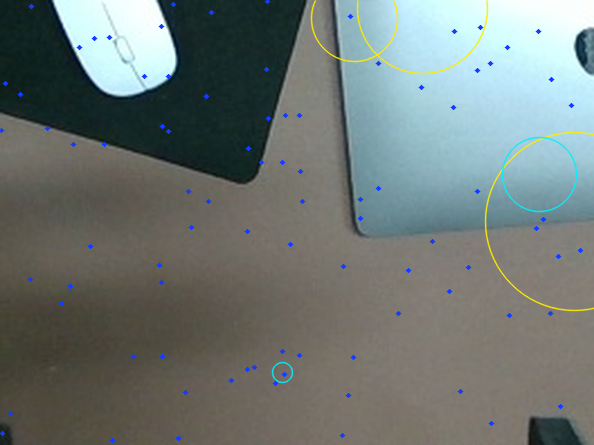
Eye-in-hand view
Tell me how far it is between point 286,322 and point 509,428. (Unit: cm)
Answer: 15.6 cm
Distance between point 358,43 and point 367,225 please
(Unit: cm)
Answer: 11.1 cm
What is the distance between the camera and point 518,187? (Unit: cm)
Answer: 52.2 cm
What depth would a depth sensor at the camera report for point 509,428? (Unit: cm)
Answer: 56.6 cm
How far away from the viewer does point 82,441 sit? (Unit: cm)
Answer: 59.3 cm
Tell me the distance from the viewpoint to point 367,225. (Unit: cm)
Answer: 53.7 cm
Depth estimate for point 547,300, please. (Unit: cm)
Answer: 54.3 cm
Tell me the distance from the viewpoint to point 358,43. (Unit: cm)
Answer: 50.8 cm
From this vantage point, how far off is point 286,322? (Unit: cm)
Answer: 56.1 cm
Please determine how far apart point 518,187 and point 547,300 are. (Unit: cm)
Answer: 7.5 cm
